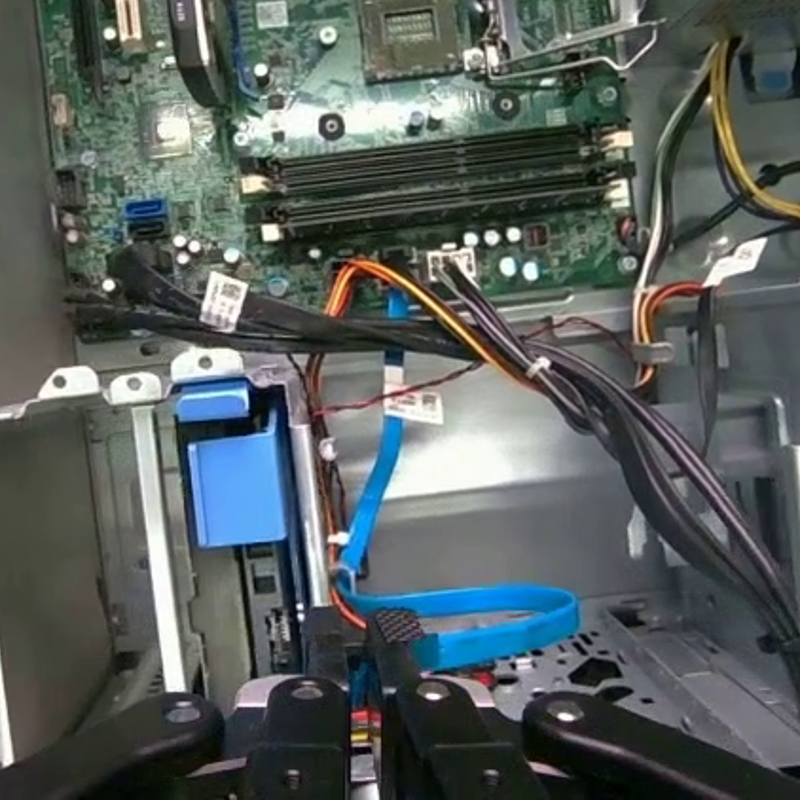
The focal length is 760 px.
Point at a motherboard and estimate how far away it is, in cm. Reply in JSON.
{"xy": [302, 80], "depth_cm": 32.4}
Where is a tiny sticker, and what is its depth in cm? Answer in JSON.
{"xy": [226, 292], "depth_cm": 25.1}
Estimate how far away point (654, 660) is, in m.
0.274
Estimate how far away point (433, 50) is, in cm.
32.0
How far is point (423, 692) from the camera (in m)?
0.117
